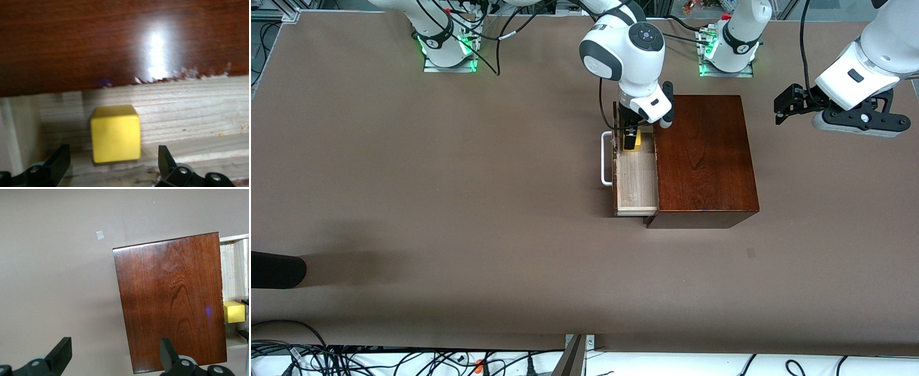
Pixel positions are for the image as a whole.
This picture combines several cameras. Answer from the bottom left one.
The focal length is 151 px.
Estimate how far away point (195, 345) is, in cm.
39.7
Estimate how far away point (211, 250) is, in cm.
35.9
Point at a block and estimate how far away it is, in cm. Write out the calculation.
Location: (234, 312)
Edge pixels: (233, 301), (235, 322)
Span in pixels = sqrt((235 - 233)^2 + (322 - 301)^2) = 21 px
True span ≈ 6.1 cm
Distance from the camera = focal length * true span / span in pixels = 151 * 6.1 / 21 = 43.9 cm
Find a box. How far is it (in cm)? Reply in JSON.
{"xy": [171, 302], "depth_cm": 38.0}
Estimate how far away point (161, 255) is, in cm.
36.4
